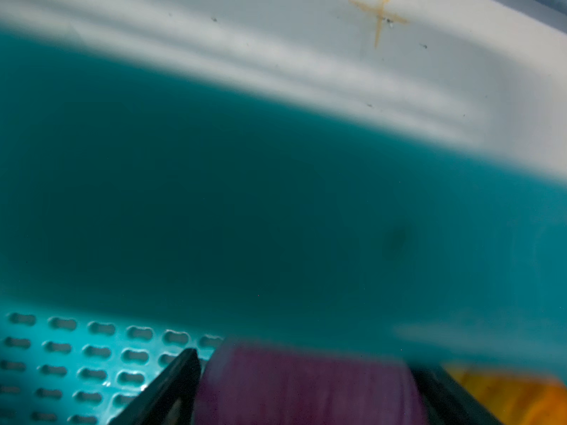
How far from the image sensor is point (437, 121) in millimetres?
130

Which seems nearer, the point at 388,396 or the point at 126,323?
the point at 388,396

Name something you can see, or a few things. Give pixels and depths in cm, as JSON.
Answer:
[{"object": "purple onion", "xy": [308, 383], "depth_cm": 6.2}]

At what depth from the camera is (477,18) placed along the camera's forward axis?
0.14 m

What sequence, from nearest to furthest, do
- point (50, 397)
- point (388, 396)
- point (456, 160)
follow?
point (388, 396) → point (50, 397) → point (456, 160)

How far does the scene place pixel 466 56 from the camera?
0.13 metres

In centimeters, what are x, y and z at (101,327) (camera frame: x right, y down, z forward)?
(-7.9, 4.7, 10.7)

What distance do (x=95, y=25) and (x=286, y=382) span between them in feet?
0.51

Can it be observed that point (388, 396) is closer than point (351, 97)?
Yes

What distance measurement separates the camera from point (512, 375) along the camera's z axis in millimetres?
85

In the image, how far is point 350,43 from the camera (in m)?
0.13

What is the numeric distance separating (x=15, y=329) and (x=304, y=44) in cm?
17.5

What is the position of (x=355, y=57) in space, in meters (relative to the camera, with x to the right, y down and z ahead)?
(0.038, -0.076, 0.128)

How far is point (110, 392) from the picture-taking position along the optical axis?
105mm

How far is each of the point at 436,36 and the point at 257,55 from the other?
0.327 feet

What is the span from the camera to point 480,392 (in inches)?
3.34

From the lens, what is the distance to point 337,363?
65mm
